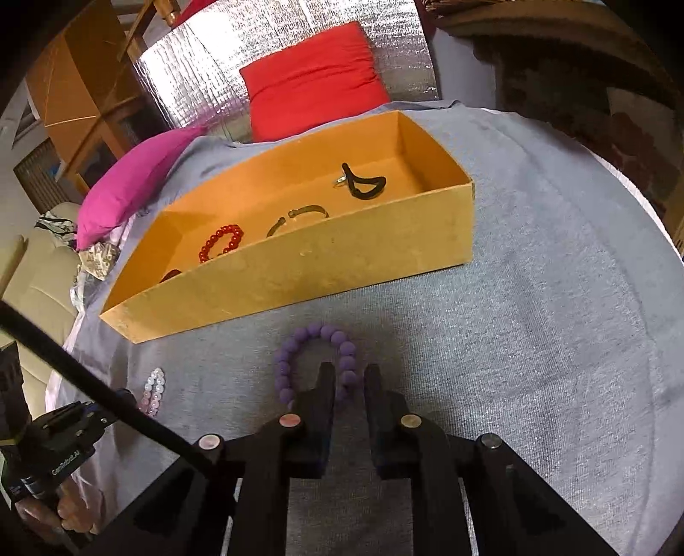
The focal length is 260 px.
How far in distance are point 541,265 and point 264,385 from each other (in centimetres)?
20.9

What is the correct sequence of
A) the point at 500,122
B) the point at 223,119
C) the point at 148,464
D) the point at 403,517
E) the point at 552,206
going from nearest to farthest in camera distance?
1. the point at 403,517
2. the point at 148,464
3. the point at 552,206
4. the point at 500,122
5. the point at 223,119

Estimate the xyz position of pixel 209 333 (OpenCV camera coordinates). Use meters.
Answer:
(-0.118, 0.028, 0.204)

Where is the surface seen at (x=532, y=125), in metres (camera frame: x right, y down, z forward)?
(0.299, -0.284, 0.271)

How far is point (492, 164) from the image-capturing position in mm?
223

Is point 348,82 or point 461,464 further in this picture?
point 348,82

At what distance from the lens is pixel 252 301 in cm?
18.4

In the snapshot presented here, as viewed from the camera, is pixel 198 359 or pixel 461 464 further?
pixel 198 359

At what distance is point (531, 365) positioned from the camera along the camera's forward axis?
117 millimetres

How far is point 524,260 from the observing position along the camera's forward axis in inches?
6.11

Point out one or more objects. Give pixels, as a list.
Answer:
- purple bead bracelet (316, 355)

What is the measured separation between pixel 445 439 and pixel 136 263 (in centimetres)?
37.3

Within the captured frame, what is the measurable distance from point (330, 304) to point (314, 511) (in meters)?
0.133

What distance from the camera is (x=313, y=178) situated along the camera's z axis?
0.993ft

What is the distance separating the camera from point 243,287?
0.171 m

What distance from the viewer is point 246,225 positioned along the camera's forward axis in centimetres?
29.1

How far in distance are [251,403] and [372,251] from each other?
0.123 m

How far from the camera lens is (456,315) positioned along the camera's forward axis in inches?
5.95
